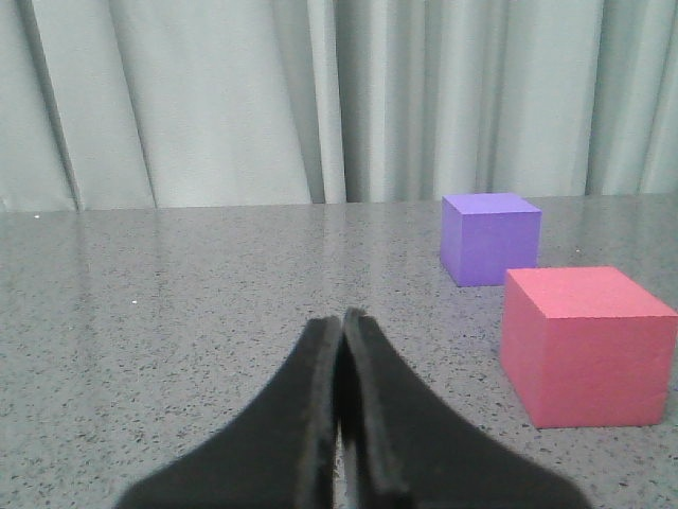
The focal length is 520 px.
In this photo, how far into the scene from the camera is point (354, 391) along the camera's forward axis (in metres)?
0.094

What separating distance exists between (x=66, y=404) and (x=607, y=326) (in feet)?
0.896

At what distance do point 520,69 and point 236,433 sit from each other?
0.661 meters

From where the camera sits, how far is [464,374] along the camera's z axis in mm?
294

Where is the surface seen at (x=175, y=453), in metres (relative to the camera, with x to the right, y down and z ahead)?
(-0.078, 0.106, 0.249)

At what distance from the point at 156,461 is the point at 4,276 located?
1.006ft

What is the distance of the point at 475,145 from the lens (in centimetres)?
66.6

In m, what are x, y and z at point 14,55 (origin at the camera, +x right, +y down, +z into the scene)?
(-0.365, -0.196, 0.587)

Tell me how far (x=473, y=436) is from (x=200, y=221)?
565 millimetres

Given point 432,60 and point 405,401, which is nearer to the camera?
point 405,401

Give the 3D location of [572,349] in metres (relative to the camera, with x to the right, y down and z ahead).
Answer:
(0.106, 0.054, 0.238)

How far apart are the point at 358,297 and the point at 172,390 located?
15.6 cm

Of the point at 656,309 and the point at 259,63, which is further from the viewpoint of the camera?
the point at 259,63

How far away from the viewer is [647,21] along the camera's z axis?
23.88 inches

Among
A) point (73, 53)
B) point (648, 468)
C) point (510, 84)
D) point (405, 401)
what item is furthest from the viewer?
point (510, 84)

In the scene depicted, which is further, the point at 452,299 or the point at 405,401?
the point at 452,299

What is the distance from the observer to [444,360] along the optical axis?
309mm

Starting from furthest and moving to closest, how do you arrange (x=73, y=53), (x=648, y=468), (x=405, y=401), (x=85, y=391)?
(x=73, y=53), (x=85, y=391), (x=648, y=468), (x=405, y=401)

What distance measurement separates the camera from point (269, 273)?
17.56 inches

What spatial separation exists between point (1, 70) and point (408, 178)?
0.497 metres

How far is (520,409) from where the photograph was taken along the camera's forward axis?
0.866 ft

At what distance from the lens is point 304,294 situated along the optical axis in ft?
1.326

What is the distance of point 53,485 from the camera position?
22.4 cm
